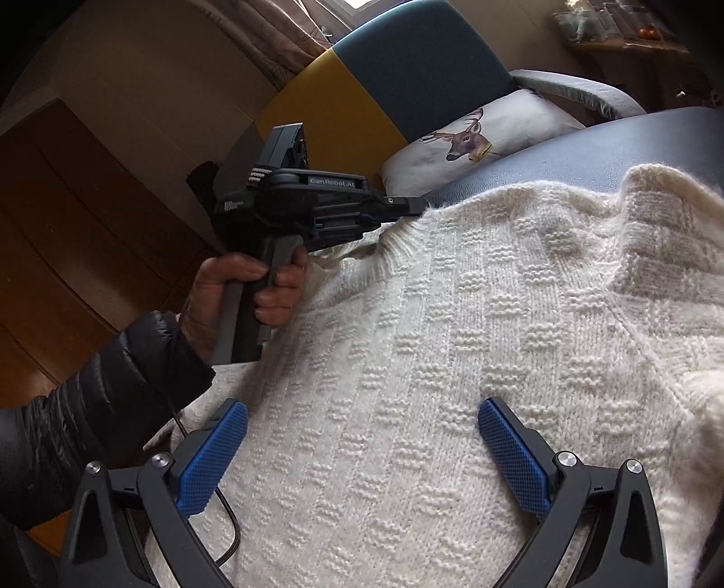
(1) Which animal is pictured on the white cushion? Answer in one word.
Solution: Deer
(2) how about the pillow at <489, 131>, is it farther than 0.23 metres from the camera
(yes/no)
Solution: yes
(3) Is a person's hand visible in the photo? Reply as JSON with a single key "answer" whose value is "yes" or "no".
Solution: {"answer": "yes"}
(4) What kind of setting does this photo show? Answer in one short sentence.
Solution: It is an indoor room with a wooden floor and a curtain.
